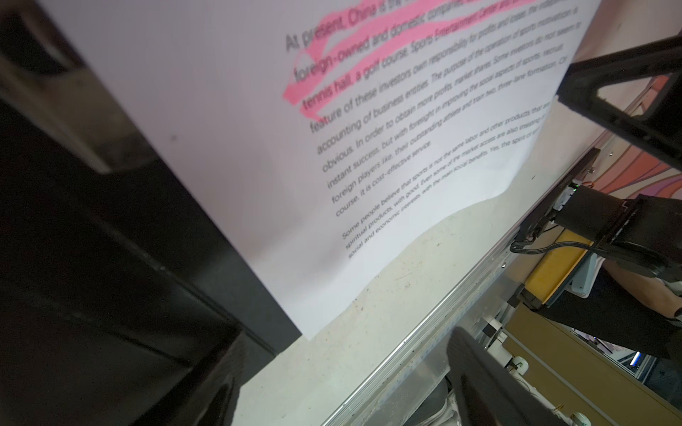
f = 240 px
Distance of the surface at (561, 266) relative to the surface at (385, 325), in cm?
Around 76.0 centimetres.
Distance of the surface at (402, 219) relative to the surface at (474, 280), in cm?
Around 24.4 centimetres.
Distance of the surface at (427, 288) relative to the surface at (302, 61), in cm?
Around 20.7 centimetres.
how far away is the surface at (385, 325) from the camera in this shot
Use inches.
Around 7.9 inches.
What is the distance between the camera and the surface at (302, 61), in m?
Depth: 0.061 metres.
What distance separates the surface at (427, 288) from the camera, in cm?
21.7 centimetres, roughly.
